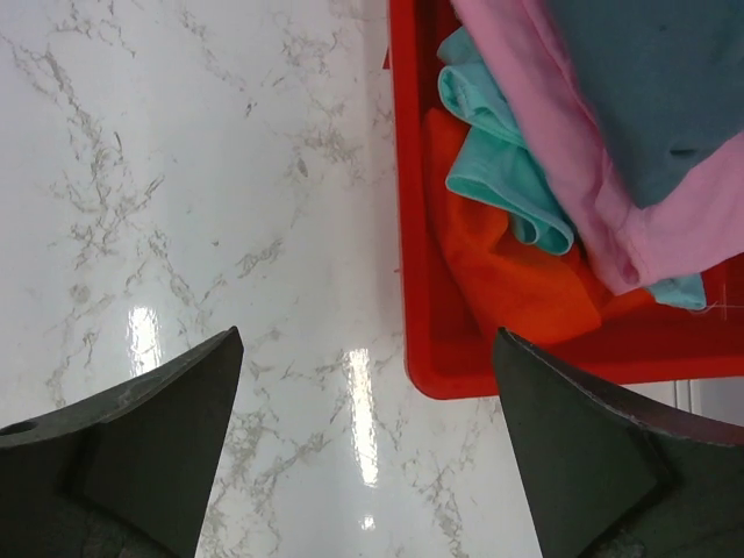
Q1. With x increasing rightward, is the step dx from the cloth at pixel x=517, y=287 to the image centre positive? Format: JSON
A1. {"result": "no"}

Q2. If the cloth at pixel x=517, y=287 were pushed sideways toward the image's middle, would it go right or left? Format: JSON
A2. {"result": "left"}

